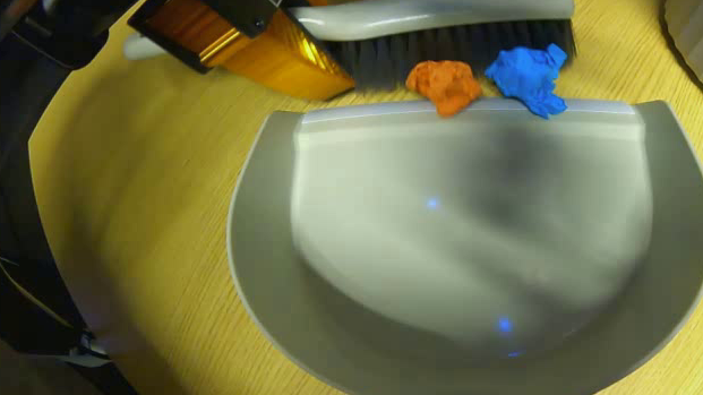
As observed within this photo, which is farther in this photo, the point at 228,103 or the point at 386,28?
the point at 228,103

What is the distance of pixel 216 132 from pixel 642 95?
10.65 inches

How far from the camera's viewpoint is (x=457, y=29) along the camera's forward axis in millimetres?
163

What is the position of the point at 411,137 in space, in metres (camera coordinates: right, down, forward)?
(0.030, -0.035, 0.182)

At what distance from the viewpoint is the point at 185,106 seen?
0.859 ft

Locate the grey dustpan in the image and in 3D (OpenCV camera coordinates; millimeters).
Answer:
(472, 237), at (56, 21, 160)

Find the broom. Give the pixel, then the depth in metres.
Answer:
(438, 22), 0.159 metres

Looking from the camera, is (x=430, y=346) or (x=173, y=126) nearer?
(x=430, y=346)

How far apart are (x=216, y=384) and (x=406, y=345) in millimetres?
138

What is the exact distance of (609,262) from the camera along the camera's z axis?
132 millimetres

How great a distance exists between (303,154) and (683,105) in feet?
0.73

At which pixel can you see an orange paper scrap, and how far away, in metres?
[444, 85], 0.164 metres

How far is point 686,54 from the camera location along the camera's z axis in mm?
129

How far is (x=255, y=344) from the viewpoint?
190 mm

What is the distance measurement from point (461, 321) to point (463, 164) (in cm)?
8.6

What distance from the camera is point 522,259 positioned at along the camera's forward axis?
14.8cm

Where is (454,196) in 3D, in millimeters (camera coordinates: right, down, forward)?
(49, -1, 168)

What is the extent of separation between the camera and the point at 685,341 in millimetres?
106

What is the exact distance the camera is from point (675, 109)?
0.456 feet
